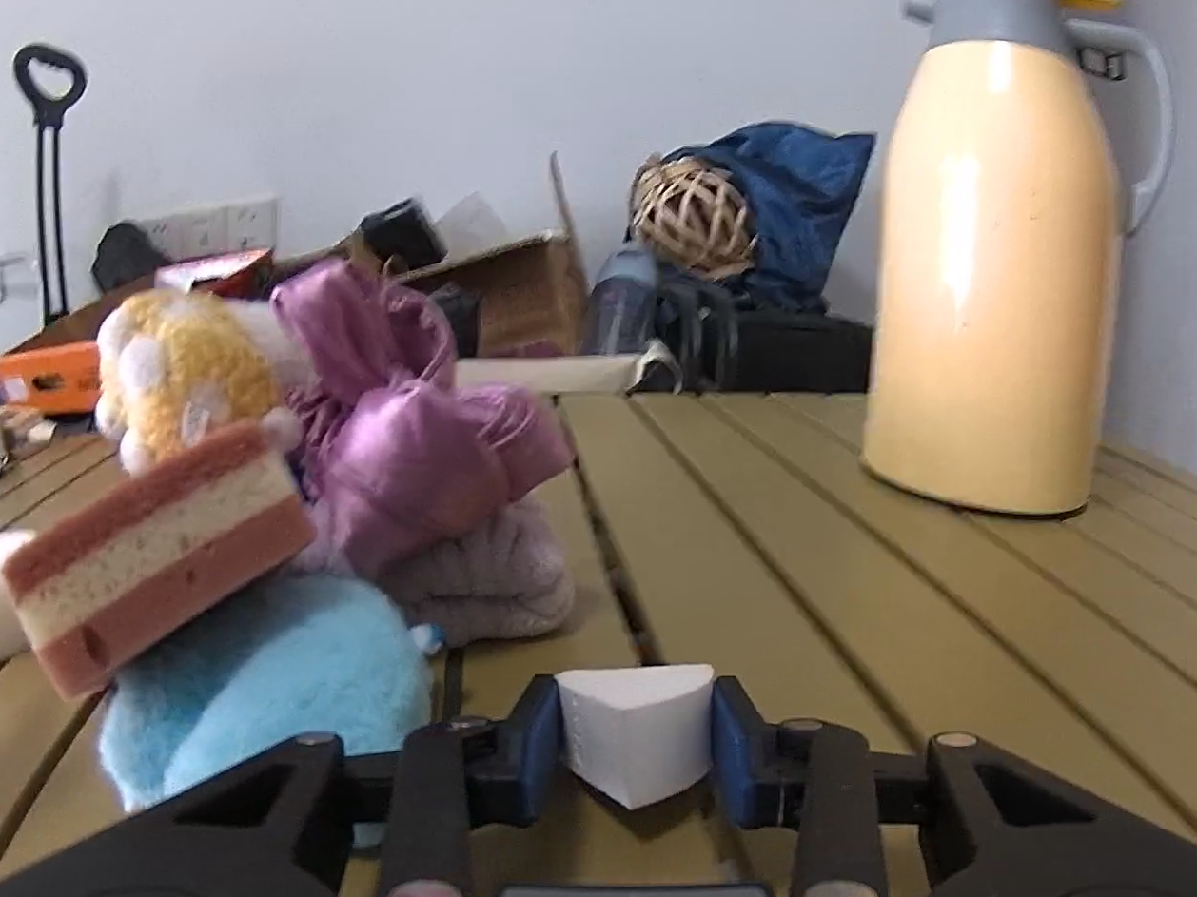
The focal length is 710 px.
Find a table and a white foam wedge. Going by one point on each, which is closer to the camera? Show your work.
Table: pixel (920, 601), depth ≈ 24.5 cm
White foam wedge: pixel (637, 734), depth ≈ 11.7 cm
Depths: 11.7 < 24.5
Closer: white foam wedge
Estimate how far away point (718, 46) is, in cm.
98.5
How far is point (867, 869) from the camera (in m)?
0.06
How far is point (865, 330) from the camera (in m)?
0.84
